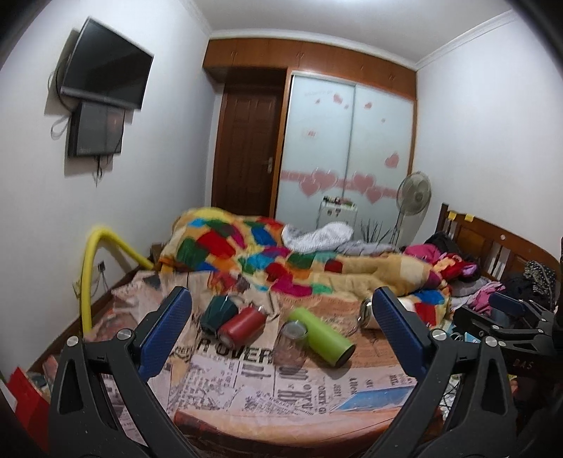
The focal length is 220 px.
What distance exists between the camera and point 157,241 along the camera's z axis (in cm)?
178.4

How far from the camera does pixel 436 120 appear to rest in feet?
5.211

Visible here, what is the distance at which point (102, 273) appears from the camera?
1.032 m

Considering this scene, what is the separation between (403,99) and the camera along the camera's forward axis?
6.336 feet

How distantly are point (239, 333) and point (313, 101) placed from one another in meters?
2.309

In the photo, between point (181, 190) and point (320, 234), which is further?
point (181, 190)

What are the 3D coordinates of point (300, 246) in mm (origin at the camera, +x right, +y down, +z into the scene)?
(99, 105, 1156)

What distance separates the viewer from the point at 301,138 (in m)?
2.163

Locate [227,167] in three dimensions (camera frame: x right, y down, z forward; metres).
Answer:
(-0.755, -0.831, 2.859)

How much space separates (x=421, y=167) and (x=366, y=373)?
7.538 feet

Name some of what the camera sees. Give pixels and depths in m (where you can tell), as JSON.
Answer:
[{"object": "fan", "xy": [413, 194], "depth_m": 1.718}, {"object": "red cup", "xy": [241, 326], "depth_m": 0.415}, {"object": "patchwork blanket", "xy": [282, 254], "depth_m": 1.025}, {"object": "dark green cup", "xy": [219, 312], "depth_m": 0.437}, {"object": "clear glass", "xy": [290, 345]}, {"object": "white cup", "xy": [368, 312]}]

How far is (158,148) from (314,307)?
5.705ft

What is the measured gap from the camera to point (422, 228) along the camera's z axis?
187.8 cm

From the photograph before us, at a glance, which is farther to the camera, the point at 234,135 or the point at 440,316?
the point at 234,135

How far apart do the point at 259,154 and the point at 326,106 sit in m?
1.122

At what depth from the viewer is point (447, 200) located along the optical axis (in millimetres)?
1500

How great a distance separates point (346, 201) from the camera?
2.108 m

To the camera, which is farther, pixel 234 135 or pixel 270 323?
pixel 234 135
